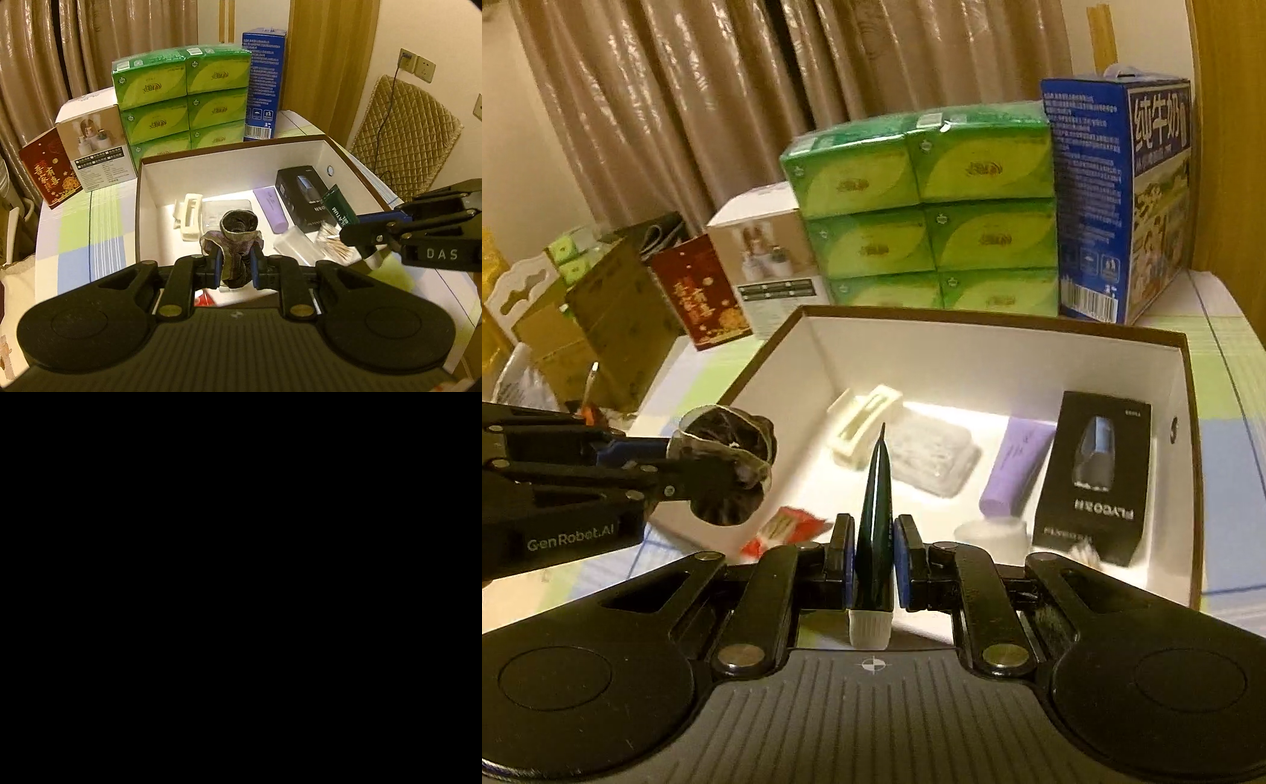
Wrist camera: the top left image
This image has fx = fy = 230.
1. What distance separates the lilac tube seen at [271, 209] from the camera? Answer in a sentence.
The lilac tube seen at [271, 209] has a depth from the camera of 40.0 centimeters.
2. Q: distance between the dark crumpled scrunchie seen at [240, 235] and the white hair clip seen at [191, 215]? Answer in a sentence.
The distance from the dark crumpled scrunchie seen at [240, 235] to the white hair clip seen at [191, 215] is 27.2 centimeters.
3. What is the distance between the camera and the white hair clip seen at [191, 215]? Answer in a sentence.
From where the picture was taken, the white hair clip seen at [191, 215] is about 38.3 centimeters away.
